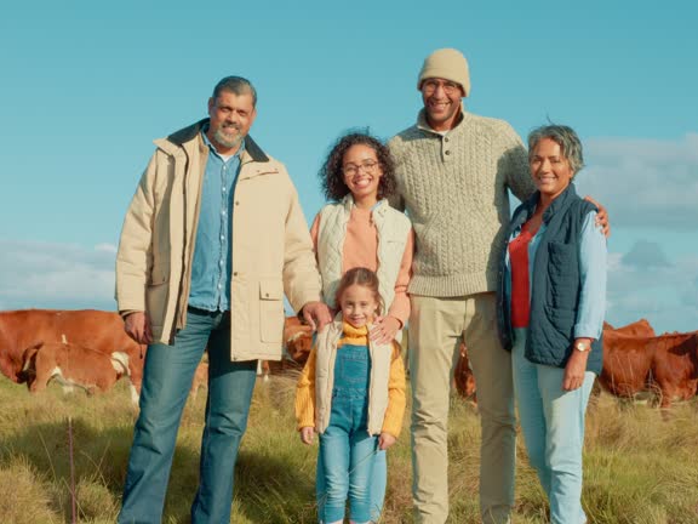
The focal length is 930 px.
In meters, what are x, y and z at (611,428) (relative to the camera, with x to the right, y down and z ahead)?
(2.84, 1.80, 9.94)

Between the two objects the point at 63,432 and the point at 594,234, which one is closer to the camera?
the point at 594,234

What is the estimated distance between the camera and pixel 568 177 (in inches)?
199

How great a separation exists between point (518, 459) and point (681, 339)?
8.06 metres

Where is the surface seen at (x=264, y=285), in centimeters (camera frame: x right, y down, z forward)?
(-48, 13, 531)

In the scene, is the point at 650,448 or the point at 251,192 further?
the point at 650,448

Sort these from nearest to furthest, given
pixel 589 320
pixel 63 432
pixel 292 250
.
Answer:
pixel 589 320 → pixel 292 250 → pixel 63 432

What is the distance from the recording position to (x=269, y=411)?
10096 millimetres

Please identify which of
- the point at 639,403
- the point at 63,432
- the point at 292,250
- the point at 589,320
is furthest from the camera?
the point at 639,403

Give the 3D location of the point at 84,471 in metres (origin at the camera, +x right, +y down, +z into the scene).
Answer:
(-2.12, 1.68, 7.55)

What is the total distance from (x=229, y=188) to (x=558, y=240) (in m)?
1.89

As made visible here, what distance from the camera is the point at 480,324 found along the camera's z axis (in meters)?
5.52

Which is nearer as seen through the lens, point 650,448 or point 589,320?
point 589,320

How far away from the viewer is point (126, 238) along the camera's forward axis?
5.30 meters

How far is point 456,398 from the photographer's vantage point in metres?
13.4

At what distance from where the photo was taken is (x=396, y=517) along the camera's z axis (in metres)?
6.35

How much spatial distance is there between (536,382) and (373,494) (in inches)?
48.9

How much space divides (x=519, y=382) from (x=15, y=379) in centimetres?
1570

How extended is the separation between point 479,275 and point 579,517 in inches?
57.9

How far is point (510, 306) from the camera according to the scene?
5.10 meters

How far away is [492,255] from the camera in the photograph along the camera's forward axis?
5521 mm

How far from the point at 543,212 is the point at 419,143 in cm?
105

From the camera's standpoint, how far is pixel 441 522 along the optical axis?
5.60m
